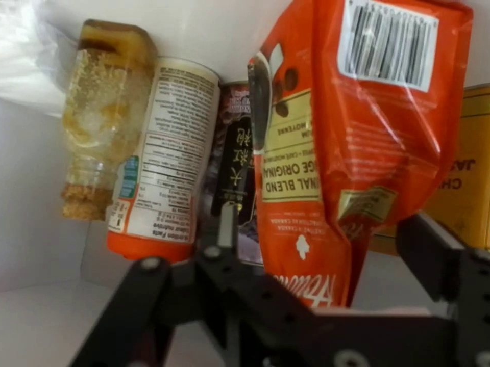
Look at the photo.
Estimate the actual length of the cork bottle. Give it in inches. Number only. 4.7
How far is the orange-lidded can located at (165, 153) from the cork bottle located at (104, 107)? Give it in inches. Number only. 2.0
